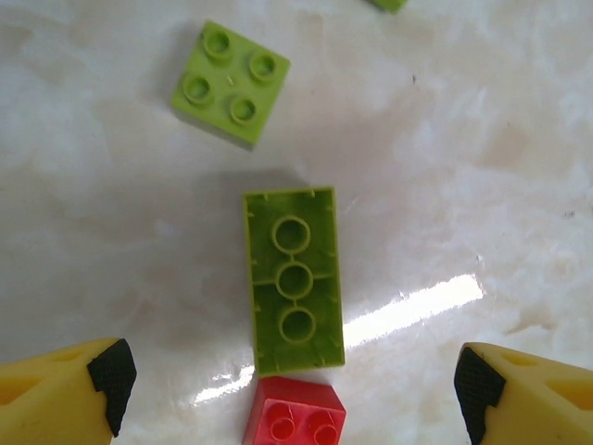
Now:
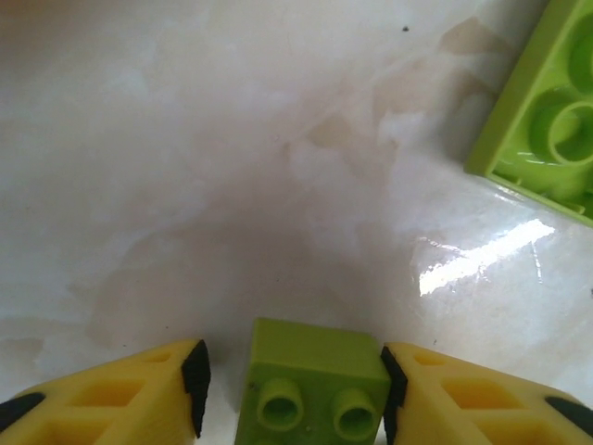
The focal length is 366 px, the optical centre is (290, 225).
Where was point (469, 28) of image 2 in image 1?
out of view
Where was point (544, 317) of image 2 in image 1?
[384, 90]
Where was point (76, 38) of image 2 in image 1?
out of view
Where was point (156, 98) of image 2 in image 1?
out of view
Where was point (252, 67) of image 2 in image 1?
out of view
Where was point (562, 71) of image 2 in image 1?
out of view
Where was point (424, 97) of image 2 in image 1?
out of view
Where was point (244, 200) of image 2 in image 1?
out of view
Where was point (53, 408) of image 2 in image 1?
on the gripper
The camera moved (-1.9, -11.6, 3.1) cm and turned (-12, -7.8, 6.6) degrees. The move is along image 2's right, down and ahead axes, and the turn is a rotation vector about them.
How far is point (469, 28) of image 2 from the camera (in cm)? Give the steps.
Match in image 1: out of view, so can't triangulate
Depth by eye ≈ 8.0 cm
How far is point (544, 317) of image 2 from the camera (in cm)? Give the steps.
Match in image 1: (384, 90)
Lens distortion: small
Without the rotation = (384, 90) rotated by (12, 7.8, -6.6) degrees = (430, -30)
Parallax in y = -30 − 317 = -347 px
Pixels from centre = -30 − 225 = -255 px
Depth = (focal length × move down − pixels from centre × move ahead) / parallax = (366 × (-11.6) − (-255) × 3.1) / (-347) = (-4245.6 − (-790.5)) / (-347) = -3455.1 / (-347) = 10.0 cm
